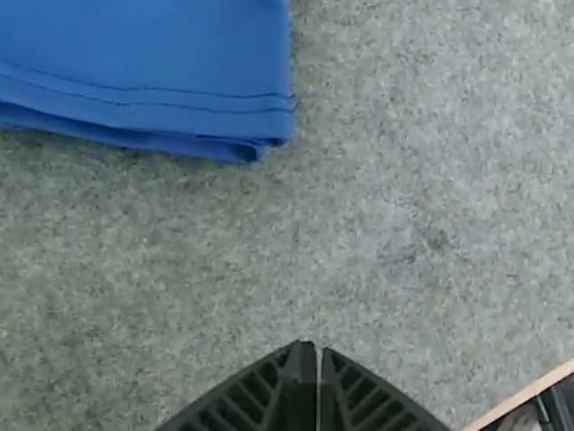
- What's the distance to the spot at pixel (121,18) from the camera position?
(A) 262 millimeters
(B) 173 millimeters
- A
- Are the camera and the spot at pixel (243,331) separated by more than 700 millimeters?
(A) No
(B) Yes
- A
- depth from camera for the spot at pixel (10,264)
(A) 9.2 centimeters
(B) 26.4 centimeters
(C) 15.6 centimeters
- B
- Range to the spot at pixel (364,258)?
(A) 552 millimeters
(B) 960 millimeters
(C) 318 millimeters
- C
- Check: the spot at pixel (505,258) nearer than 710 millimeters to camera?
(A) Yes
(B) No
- A
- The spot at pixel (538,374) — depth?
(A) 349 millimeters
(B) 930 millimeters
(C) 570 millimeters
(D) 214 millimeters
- A
